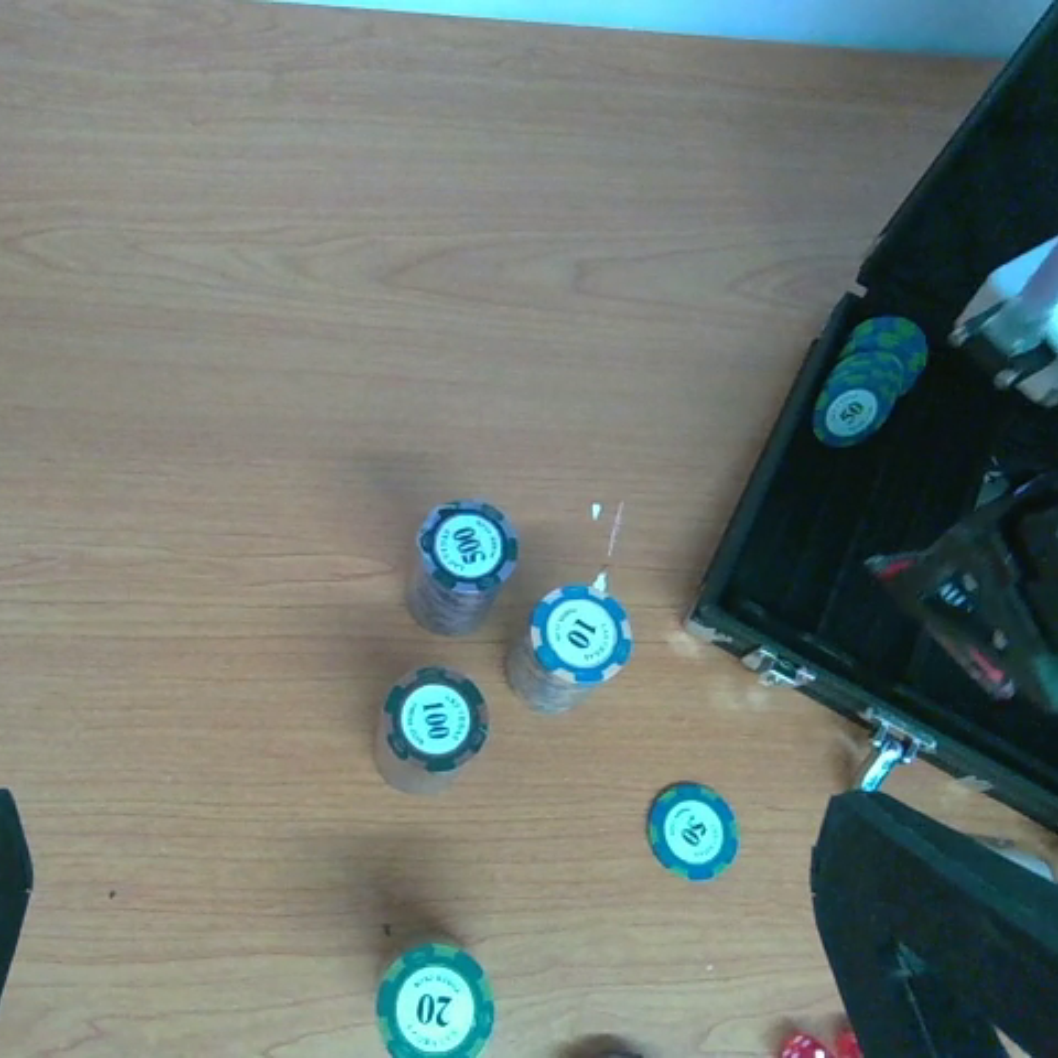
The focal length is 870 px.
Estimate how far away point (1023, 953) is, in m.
0.06
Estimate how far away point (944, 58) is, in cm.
56.8
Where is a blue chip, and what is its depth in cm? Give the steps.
Position in the image: (695, 836)
Opposite edges: (657, 796), (726, 865)
Span in pixels = √((726 - 657)² + (865 - 796)²) = 98 px
Actual span ≈ 4.0 cm
Depth = focal length × actual span / span in pixels = 870 × 4.0 / 98 = 35.5 cm
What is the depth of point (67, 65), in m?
0.51
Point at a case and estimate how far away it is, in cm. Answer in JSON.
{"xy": [787, 596], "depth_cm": 40.8}
